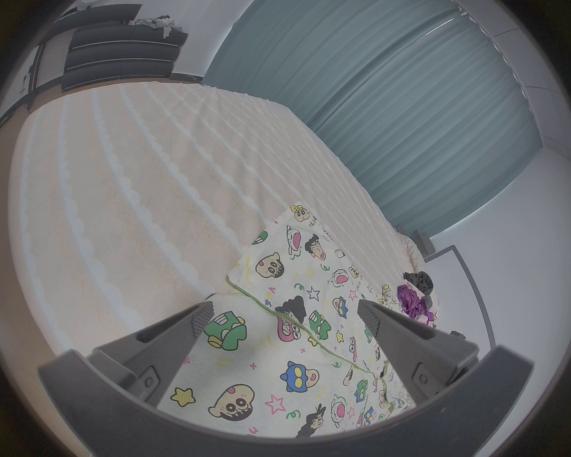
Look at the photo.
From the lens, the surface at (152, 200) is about 16 centimetres away.
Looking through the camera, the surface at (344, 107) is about 109 centimetres away.
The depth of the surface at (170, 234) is 16 centimetres.
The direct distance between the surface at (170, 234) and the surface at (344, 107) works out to 157 centimetres.
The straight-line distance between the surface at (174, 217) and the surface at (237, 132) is 32 centimetres.
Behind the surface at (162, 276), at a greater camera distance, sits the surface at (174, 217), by 4 centimetres.
